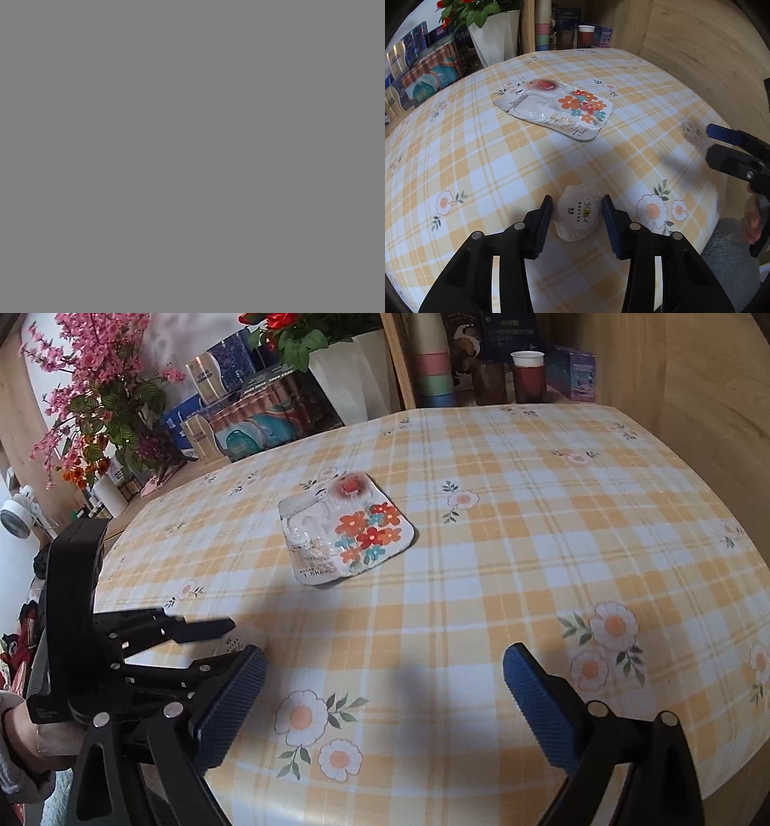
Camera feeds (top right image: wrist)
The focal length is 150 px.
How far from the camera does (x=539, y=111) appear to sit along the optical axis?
0.185m

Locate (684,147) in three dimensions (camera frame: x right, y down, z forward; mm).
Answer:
(169, -20, 187)

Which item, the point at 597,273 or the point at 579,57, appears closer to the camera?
the point at 597,273

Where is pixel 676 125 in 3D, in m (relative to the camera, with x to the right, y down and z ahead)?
(0.180, -0.063, 0.216)

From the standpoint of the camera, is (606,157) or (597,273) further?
(606,157)

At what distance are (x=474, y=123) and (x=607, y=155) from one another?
0.640 feet

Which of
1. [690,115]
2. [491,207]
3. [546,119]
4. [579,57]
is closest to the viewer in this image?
[491,207]

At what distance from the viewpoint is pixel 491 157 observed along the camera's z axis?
0.492 feet

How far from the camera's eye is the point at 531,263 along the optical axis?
0.320 feet

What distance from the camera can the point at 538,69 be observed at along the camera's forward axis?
28.5cm

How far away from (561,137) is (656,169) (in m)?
0.121

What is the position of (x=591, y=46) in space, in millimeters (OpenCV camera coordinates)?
(63, -466, 476)

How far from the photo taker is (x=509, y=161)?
0.149 metres

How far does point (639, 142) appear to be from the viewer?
180mm

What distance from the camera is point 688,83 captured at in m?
0.429

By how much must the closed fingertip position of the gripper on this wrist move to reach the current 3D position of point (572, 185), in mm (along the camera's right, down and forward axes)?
(-4, -11, 11)

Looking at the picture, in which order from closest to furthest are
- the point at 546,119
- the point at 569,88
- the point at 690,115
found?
the point at 546,119 < the point at 569,88 < the point at 690,115

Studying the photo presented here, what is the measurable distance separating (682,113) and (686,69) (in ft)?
1.294

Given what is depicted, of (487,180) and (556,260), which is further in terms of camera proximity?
(487,180)

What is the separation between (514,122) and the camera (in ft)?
0.599

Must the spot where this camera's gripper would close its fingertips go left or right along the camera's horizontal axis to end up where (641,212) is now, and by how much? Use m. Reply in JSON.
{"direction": "right", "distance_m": 0.064}

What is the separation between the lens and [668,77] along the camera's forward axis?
37.0 cm

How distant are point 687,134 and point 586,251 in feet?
0.804

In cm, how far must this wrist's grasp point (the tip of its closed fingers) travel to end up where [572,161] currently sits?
4.2

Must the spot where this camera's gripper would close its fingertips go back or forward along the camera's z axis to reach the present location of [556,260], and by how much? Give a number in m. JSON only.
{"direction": "back", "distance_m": 0.029}

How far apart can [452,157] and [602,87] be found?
272 millimetres

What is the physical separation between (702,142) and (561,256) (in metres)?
0.293
